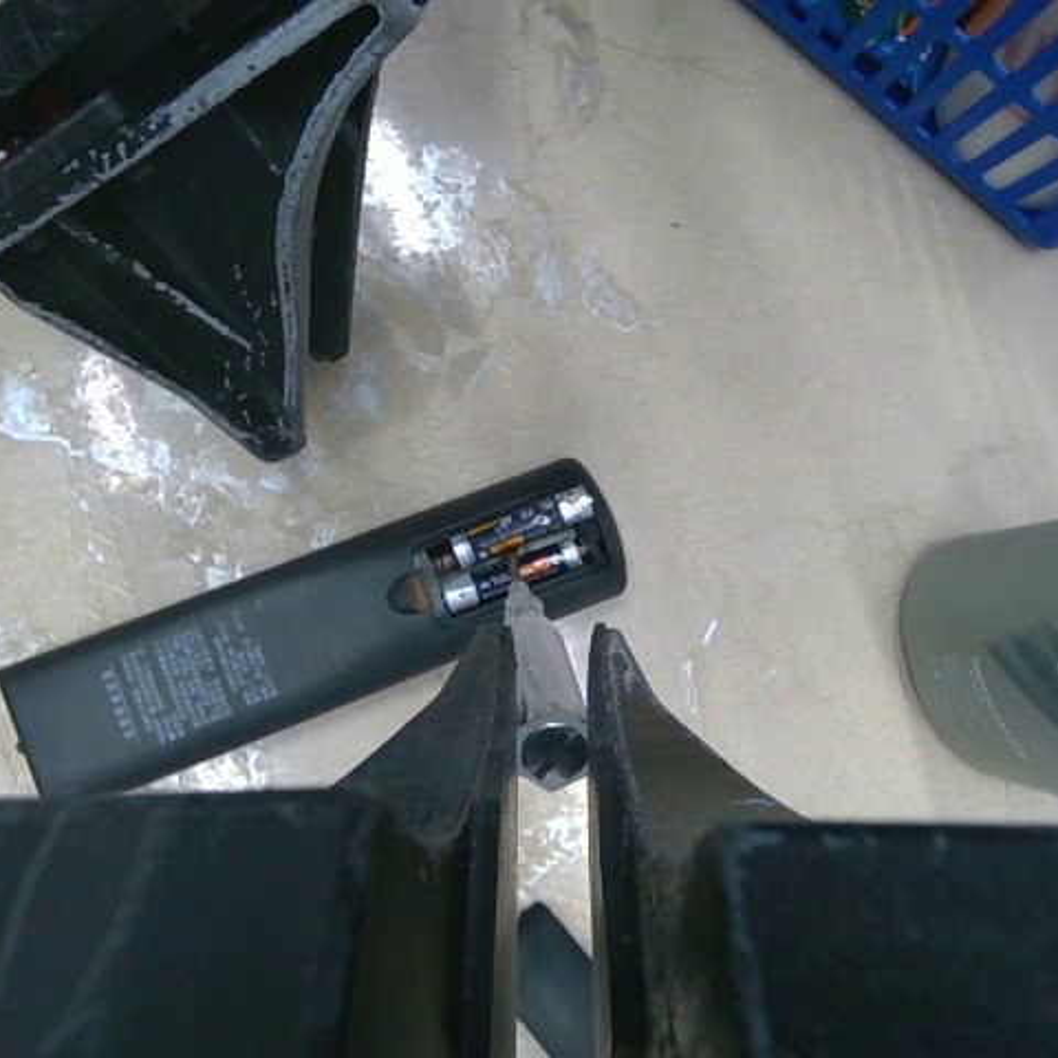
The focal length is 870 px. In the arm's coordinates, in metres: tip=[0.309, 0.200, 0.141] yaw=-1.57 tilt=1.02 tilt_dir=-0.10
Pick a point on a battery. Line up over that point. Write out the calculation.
Battery: pixel (558, 512)
Where the gripper would land: (493, 651)
Offset right in the picture ~ 0.017 m
Offset up in the picture ~ 0.042 m
Picture right, in the arm's axes = (cos(yaw), sin(yaw)) = (cos(-1.57), sin(-1.57)) = (0.001, -1.000)
Picture up, in the arm's axes = (-sin(yaw), cos(yaw)) = (1.000, 0.001)
Move = offset right * picture right + offset up * picture up = 0.017 * (0.001, -1.000) + 0.042 * (1.000, 0.001) = (0.042, -0.017) m
Target = tip + move = (0.309, 0.200) + (0.042, -0.017) = (0.351, 0.183) m
Distance to move = sqrt(0.042**2 + (-0.017)**2) = 0.045 m
Lined up before the move (within 0.02 m)? 0.045 >= 0.02, so no
